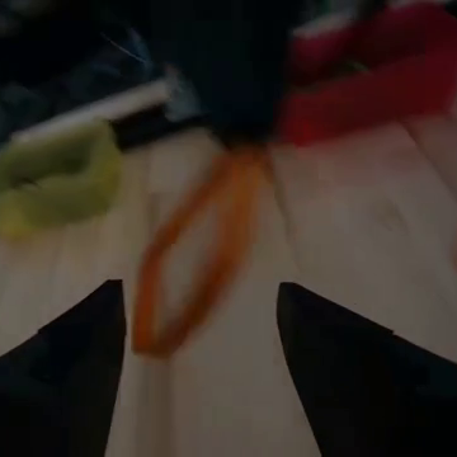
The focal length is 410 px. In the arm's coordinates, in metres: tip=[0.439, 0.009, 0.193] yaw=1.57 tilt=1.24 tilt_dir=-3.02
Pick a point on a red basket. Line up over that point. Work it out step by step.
Red basket: pixel (406, 81)
Spot straight below the gripper: below the image
Gap right in the image ≈ 0.178 m
Gap up in the image ≈ 0.320 m
Image right, in the arm's axes = (cos(yaw), sin(yaw)) = (cos(1.57), sin(1.57)) = (0.001, 1.000)
Image up, in the arm's axes = (-sin(yaw), cos(yaw)) = (-1.000, 0.001)
Move = gap right × image right + gap up × image up = 0.178 × (0.001, 1.000) + 0.320 × (-1.000, 0.001) = (-0.320, 0.178) m
New position = tip + move = (0.439, 0.009) + (-0.320, 0.178) = (0.119, 0.187) m
Length of the move = √((-0.320)² + 0.178²) = 0.366 m
Lined up to begin with (within 0.02 m)? 0.366 ≥ 0.02, so no
